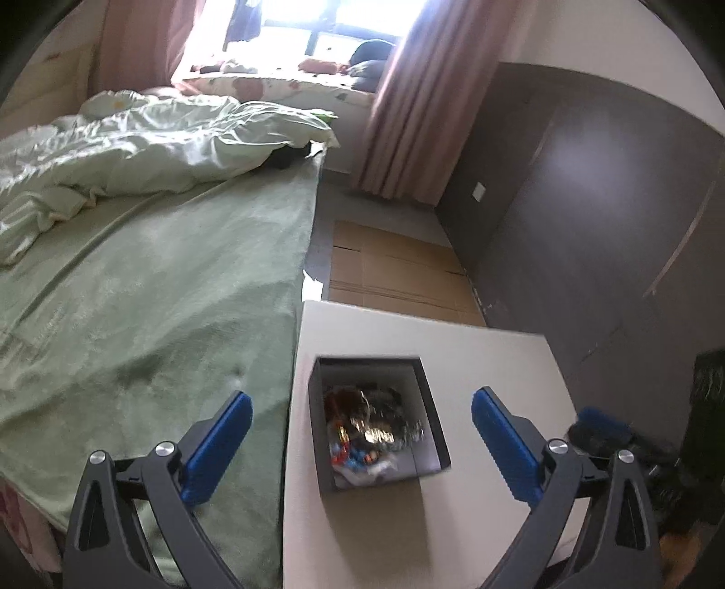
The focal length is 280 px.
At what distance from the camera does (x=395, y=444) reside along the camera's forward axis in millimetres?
226

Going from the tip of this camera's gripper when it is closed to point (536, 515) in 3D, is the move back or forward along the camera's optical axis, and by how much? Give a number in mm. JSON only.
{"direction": "back", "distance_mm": 89}

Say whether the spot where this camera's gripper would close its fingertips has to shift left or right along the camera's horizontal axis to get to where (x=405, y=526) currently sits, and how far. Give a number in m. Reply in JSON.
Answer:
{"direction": "right", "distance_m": 0.040}

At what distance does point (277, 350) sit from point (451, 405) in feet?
0.703

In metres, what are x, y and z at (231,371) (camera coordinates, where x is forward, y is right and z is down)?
(0.261, -0.135, 0.063)

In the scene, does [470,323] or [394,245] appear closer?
[470,323]

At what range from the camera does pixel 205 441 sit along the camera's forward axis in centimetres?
7.3

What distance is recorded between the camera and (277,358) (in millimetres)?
293

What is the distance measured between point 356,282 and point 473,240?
677 mm

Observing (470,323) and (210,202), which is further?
(470,323)

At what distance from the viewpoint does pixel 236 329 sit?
294 millimetres

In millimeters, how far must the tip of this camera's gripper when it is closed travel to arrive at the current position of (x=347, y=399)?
136

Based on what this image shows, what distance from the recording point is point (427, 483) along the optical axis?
238 mm

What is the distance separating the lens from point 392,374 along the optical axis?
10.86 inches

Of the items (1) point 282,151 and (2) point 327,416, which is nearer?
(2) point 327,416

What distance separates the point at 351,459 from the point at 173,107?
1199 mm

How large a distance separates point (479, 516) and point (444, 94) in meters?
1.709

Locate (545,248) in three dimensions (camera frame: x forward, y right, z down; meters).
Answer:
(0.837, 0.667, -0.223)

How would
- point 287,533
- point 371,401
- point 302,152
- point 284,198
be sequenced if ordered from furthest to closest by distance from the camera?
point 302,152
point 284,198
point 371,401
point 287,533

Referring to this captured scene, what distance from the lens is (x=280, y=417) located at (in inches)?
9.83

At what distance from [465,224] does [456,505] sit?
4.718ft

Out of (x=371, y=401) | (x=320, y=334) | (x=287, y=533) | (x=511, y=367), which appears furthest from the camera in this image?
(x=511, y=367)

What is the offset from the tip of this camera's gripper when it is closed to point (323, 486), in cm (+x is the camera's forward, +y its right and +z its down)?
(6.2, -3.1, 10.8)

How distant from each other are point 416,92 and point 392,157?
0.425 m

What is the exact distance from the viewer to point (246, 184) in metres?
0.532

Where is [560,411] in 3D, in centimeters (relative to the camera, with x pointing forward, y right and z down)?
(34.2, 31.8, 16.3)

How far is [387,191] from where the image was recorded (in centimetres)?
158.4
